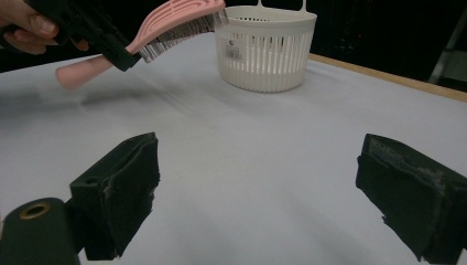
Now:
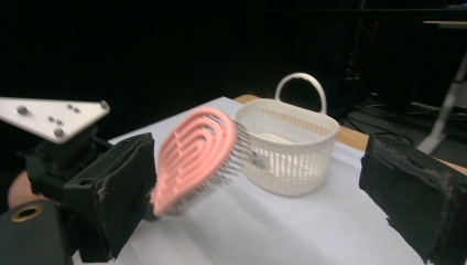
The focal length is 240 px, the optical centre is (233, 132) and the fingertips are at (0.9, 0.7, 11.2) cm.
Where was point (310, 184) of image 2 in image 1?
[285, 81]
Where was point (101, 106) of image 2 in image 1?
out of view
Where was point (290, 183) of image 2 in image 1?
[265, 77]
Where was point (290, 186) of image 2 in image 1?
[265, 80]
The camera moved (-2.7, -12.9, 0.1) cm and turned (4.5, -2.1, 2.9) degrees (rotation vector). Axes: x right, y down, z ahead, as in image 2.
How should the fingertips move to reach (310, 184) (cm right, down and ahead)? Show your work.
In image 1: (285, 81)
Lens distortion: small
With the camera's turn undone = (285, 81) rotated by (-4.5, 2.1, -2.9) degrees = (291, 97)
Disparity in y = 97 - 184 = -87 px
Pixels from centre = 97 - 132 = -35 px
Depth = (focal length × move down - pixels from centre × move ahead) / disparity = (240 × (-12.9) - (-35) × 0.1) / (-87) = (-3096 - (-3.5)) / (-87) = -3092.5 / (-87) = 35.5 cm
Right of the camera = (x - centre x) × depth / focal length = (310 - 233) × 35.5 / 240 = 11.4 cm
Down from the camera = (y - centre y) × depth / focal length = (184 - 132) × 35.5 / 240 = 7.7 cm
Offset = (right, down, depth) - fingertips = (11.4, 7.7, 35.5) - (0.9, 0.7, 11.2) = (10.5, 7.0, 24.3) cm
Would closing now pinch that exact spot? no
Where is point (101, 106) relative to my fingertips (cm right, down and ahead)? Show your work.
In image 1: out of view, so can't triangulate
Depth ≈ 23.4 cm
Right of the camera = (x - centre x) × depth / focal length = (101 - 233) × 23.4 / 240 = -12.9 cm
Down from the camera = (y - centre y) × depth / focal length = (106 - 132) × 23.4 / 240 = -2.5 cm
Offset = (right, down, depth) - fingertips = (-12.9, -2.5, 23.4) - (0.9, 0.7, 11.2) = (-13.8, -3.2, 12.2) cm
Would closing now pinch that exact spot? no
